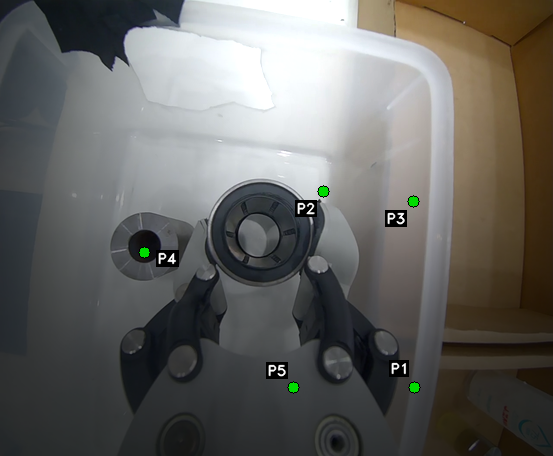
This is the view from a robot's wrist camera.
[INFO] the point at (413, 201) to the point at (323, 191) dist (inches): 3.6
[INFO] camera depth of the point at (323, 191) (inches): 6.9
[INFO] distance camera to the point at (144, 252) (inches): 4.7
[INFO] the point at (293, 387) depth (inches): 2.1
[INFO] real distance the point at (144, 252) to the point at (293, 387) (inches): 4.2
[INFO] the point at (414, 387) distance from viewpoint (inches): 2.9
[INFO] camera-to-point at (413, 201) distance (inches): 3.5
